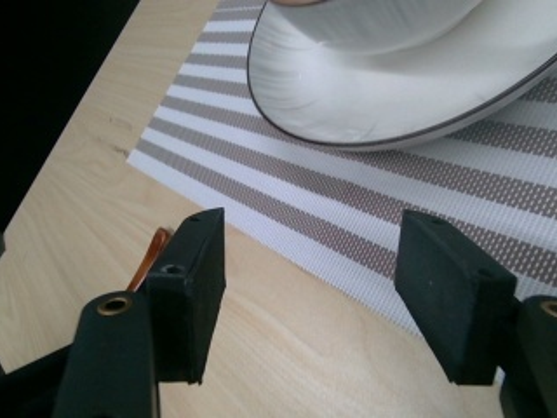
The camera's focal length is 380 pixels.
| closest to lens, the spot at pixel (x=176, y=119) or the saucer located at (x=394, y=105) | the saucer located at (x=394, y=105) |
| farthest of the spot at pixel (x=469, y=32) and the spot at pixel (x=77, y=199) | the spot at pixel (x=77, y=199) |
| distance from camera to the spot at pixel (x=376, y=178) | 18.3 centimetres |
| the spot at pixel (x=382, y=67) distance from viewpoint | 19.6 centimetres |
| the spot at pixel (x=293, y=213) camera distance | 20.5 centimetres |
